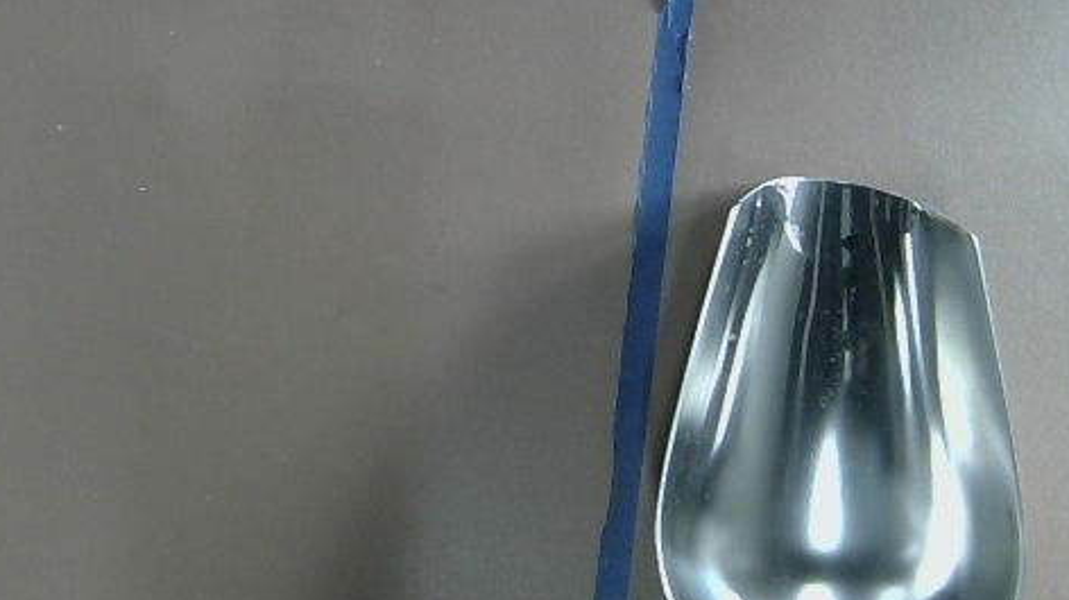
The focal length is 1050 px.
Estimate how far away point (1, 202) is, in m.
0.328
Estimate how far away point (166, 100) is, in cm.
32.6
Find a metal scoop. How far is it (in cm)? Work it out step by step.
Position in the image: (841, 499)
Edges: (666, 457), (1013, 457)
Span in pixels = 1013 - 666 = 347 px
Physical span ≈ 9.8 cm
Depth = focal length × physical span / span in pixels = 1050 × 9.8 / 347 = 29.7 cm
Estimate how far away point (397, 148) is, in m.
0.323
